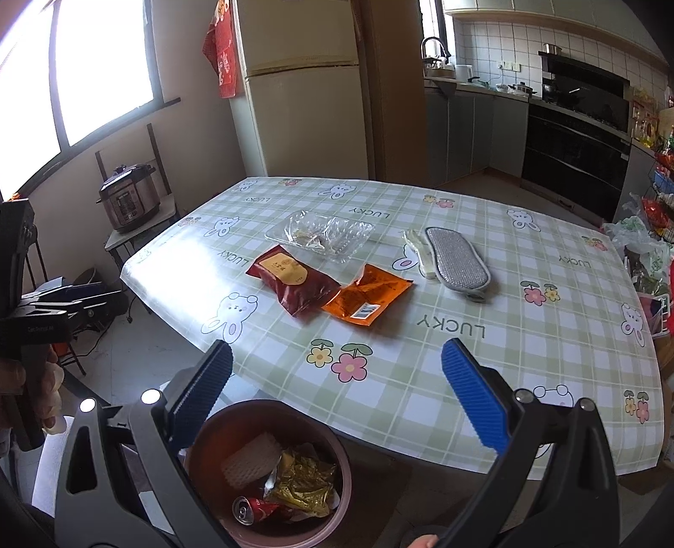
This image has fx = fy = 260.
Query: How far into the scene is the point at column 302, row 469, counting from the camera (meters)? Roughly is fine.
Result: 0.36
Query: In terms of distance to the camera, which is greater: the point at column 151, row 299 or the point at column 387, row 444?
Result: point at column 151, row 299
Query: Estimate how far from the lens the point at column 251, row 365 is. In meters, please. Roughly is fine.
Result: 0.31
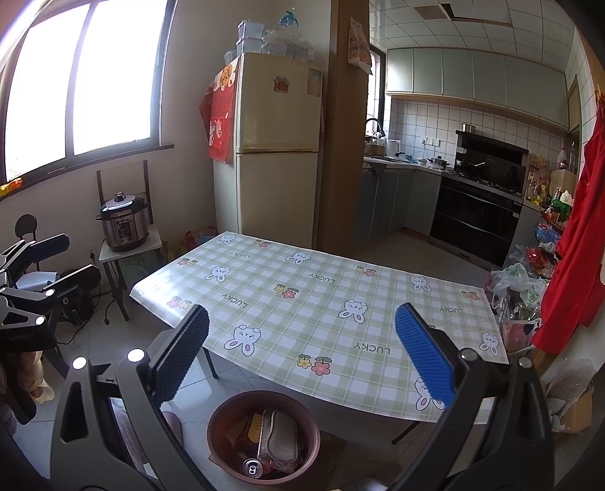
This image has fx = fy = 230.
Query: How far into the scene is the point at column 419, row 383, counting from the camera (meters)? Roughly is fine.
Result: 0.41
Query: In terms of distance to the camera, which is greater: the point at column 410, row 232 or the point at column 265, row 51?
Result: point at column 410, row 232
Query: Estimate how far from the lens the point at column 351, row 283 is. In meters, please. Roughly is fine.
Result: 0.77
